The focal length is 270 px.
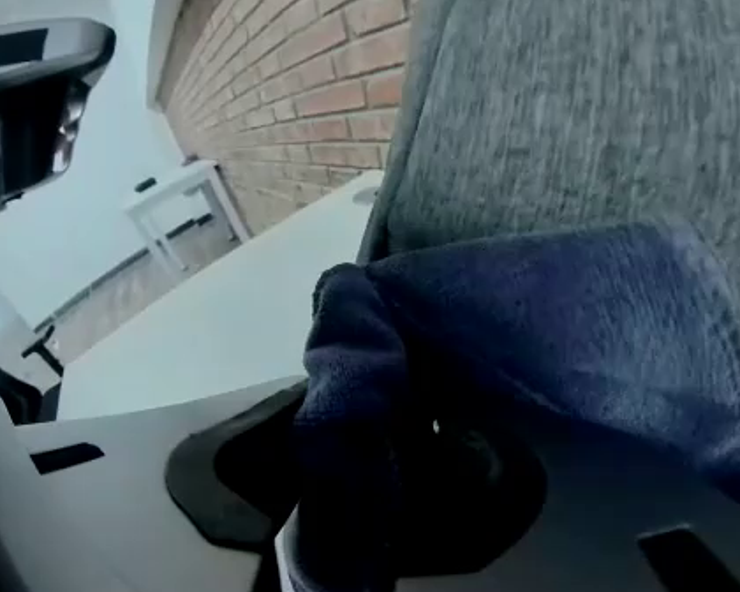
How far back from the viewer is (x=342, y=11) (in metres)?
0.271

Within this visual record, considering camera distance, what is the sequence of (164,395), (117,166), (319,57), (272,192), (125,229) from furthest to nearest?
1. (125,229)
2. (117,166)
3. (272,192)
4. (319,57)
5. (164,395)

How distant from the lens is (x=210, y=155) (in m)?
1.297

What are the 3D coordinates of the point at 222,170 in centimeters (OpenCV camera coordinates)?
(-82.6, -68.2, 125.6)

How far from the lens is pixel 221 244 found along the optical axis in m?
2.153

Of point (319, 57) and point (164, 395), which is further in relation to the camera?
point (319, 57)

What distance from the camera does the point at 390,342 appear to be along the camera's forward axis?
0.095m

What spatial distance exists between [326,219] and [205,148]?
1.549 m

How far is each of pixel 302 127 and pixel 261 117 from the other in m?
0.218

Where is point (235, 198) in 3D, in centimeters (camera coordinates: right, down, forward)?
(-78.7, -55.0, 137.0)

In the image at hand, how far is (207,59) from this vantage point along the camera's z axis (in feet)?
2.097

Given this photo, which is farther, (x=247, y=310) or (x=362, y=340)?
(x=247, y=310)

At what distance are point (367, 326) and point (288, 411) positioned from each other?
0.039m

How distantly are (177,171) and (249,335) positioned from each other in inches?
77.28

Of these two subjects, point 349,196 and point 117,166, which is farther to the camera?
point 117,166

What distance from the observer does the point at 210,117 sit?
0.944m

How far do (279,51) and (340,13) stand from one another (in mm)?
225

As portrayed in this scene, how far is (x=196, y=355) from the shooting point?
22.6 centimetres

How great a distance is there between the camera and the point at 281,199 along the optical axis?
0.892m

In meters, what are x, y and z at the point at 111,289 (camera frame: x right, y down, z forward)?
(-2.680, 0.049, 2.131)

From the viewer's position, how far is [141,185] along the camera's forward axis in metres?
1.282

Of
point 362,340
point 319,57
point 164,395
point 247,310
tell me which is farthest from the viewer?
point 319,57

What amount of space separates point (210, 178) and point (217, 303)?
55.11 inches
